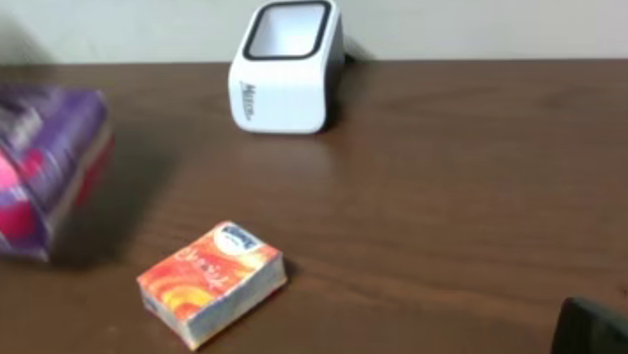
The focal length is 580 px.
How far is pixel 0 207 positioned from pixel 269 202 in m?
0.189

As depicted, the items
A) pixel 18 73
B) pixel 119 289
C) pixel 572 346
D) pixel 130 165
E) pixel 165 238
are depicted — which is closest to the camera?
pixel 572 346

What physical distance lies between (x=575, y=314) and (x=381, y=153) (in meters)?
0.377

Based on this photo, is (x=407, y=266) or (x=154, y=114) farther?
(x=154, y=114)

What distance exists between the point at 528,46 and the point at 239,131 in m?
0.294

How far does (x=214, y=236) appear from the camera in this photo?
0.353 meters

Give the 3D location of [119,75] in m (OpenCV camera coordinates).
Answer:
(-0.246, -0.128, 0.698)

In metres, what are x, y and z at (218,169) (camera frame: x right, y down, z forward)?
(-0.081, -0.007, 0.477)

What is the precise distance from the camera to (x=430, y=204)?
40.7cm

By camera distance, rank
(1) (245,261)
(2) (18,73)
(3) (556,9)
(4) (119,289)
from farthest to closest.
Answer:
(2) (18,73) > (3) (556,9) > (4) (119,289) > (1) (245,261)

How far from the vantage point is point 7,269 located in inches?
15.52

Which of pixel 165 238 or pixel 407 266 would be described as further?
pixel 165 238

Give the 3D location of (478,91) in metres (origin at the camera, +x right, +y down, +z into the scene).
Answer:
(0.148, -0.079, 0.539)

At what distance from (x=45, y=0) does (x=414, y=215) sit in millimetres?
584

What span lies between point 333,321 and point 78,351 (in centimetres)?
14.9

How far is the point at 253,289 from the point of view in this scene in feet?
1.088

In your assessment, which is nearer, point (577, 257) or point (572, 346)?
point (572, 346)

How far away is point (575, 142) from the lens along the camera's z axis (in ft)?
1.477

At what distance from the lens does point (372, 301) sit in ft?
1.103

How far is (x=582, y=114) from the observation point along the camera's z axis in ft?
1.586

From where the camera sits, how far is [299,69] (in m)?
0.476

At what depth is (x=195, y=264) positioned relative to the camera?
0.335 metres

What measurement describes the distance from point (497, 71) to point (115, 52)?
0.469 metres
